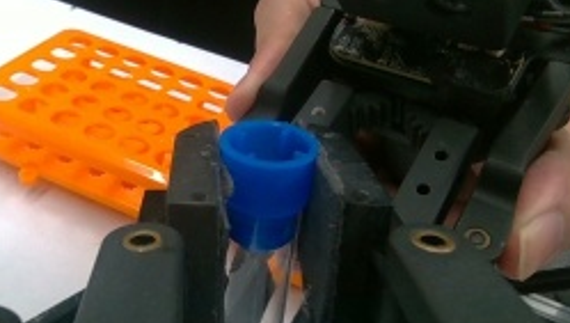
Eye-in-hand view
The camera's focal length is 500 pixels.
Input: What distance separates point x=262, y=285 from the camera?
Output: 9.8 centimetres
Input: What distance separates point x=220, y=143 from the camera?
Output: 9.9 centimetres
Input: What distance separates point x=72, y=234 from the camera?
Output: 27.2 centimetres
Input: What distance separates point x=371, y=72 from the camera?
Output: 13.6 centimetres
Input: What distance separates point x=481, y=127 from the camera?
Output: 13.0 centimetres
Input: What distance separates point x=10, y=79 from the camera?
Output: 28.8 centimetres
